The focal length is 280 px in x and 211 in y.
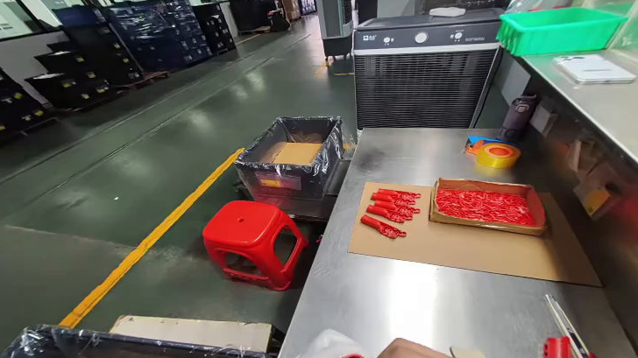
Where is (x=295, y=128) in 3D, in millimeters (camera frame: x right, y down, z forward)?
(-129, -368, 1509)

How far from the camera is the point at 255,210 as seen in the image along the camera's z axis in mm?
1244

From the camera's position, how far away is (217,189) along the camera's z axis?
6.754 feet

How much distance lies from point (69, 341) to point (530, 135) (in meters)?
1.410

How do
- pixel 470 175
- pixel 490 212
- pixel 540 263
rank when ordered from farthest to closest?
pixel 470 175 > pixel 490 212 > pixel 540 263

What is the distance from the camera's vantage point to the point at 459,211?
727 millimetres

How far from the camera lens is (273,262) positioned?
122.8 centimetres

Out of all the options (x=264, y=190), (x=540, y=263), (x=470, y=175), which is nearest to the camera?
(x=540, y=263)

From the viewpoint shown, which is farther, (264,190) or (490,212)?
(264,190)

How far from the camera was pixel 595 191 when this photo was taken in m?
0.588

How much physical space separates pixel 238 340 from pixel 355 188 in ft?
2.143

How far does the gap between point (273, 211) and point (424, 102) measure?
101.7 cm

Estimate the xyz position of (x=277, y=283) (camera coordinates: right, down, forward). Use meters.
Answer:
(-0.206, 0.673, 1.346)

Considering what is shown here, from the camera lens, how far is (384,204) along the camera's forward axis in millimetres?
771

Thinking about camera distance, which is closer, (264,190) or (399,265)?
(399,265)

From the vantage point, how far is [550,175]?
78.1cm

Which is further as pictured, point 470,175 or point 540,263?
point 470,175

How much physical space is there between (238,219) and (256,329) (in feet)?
1.914

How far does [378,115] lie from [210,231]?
1.161m

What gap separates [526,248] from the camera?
0.627 meters

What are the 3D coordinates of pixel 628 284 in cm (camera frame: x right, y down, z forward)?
(53.7, 24.5, 49.3)

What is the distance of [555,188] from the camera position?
0.753 m

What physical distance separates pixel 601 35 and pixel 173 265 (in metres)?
2.098
